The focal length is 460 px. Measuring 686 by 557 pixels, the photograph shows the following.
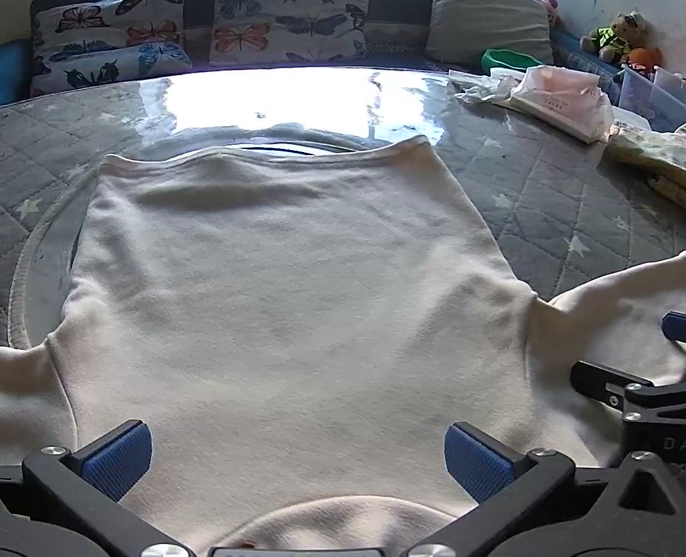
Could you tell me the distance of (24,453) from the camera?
0.540 ft

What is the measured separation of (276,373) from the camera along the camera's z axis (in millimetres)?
218

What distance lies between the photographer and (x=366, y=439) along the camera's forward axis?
0.19 meters

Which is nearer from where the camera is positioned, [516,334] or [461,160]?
[516,334]

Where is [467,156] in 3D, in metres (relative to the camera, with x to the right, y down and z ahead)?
(0.119, -0.117, 0.417)

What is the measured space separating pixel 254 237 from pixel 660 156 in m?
0.47

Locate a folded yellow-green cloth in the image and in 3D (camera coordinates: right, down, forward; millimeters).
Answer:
[678,171], at (389, -131, 415)

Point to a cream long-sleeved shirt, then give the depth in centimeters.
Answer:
(284, 282), 26.8 centimeters

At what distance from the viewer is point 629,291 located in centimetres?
28.9

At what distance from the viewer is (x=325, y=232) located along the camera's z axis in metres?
0.31

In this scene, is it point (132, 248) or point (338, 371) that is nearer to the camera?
point (338, 371)

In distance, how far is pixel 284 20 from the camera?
155.6cm

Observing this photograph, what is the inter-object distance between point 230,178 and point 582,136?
422 millimetres

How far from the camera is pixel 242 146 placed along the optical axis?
391 millimetres

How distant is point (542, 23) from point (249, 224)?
6.870 feet

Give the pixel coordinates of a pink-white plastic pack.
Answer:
(561,100)

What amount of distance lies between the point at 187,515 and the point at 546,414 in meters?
0.17

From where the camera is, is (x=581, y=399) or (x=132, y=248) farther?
(x=132, y=248)

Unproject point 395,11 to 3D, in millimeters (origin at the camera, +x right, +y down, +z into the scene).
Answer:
(244, -1145, 1721)

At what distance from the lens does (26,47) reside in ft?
4.32
